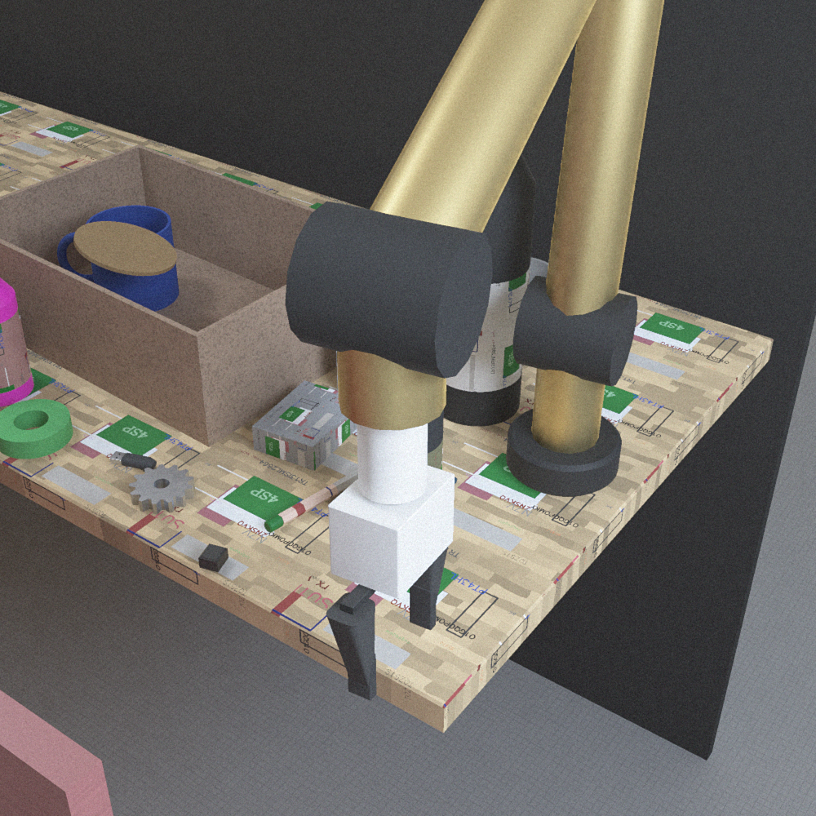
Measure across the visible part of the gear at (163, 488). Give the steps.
Real size ~ 5.6 cm
Edge pixels: (130, 491), (194, 486)
Size in pixels = sqrt((194 - 130)**2 + (491 - 486)**2) = 64 px
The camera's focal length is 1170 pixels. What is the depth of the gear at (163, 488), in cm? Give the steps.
Distance = focal length * real size / size in pixels = 1170 * 5.6 / 64 = 102.4 cm
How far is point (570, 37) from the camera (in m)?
0.691
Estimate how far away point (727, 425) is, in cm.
147.0
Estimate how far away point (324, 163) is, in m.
1.669
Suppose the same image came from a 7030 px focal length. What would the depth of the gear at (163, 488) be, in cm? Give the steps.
Distance = focal length * real size / size in pixels = 7030 * 5.6 / 64 = 615.1 cm
